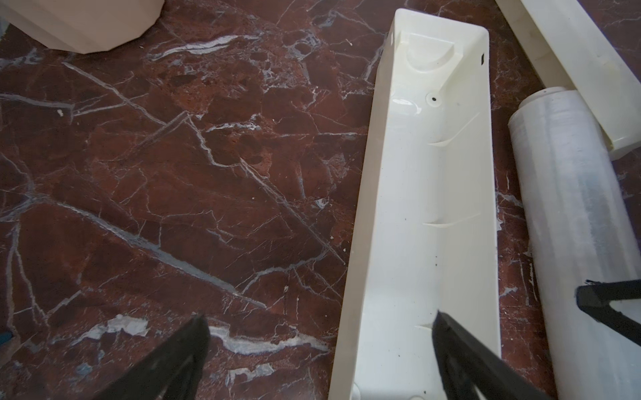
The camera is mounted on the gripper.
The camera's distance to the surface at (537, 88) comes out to 28 centimeters.
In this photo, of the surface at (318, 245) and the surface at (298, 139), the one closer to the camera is the surface at (318, 245).
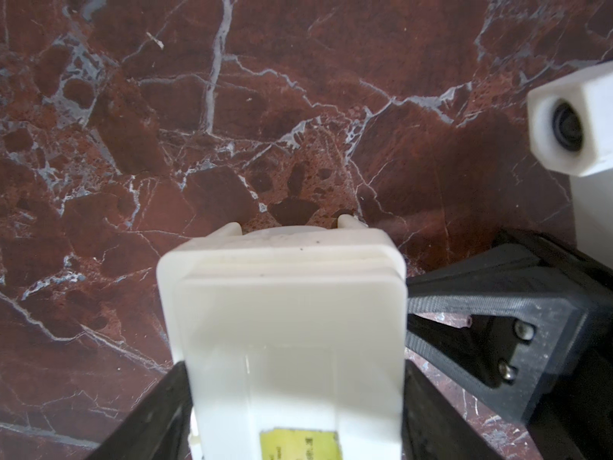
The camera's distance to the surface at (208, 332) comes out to 8 centimeters.
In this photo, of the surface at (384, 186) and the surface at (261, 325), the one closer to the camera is the surface at (261, 325).
